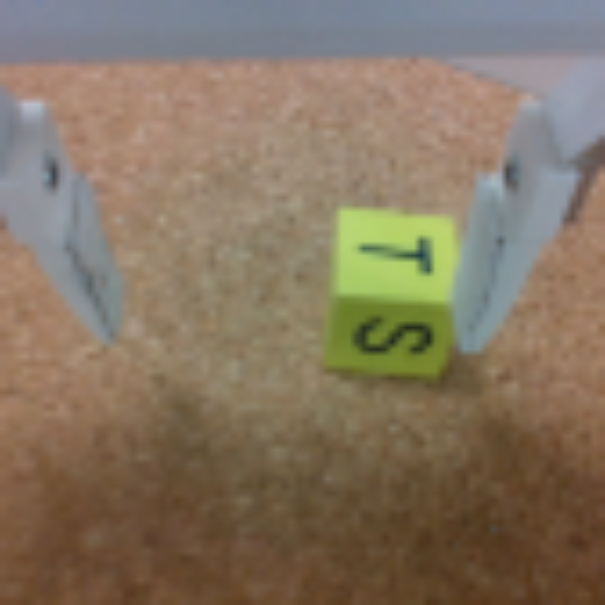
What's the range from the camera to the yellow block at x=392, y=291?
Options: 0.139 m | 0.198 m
0.198 m
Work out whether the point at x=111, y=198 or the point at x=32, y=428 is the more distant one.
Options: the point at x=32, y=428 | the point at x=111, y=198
the point at x=111, y=198
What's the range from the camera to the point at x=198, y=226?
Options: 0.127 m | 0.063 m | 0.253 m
0.253 m
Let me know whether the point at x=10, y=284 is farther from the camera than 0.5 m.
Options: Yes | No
No
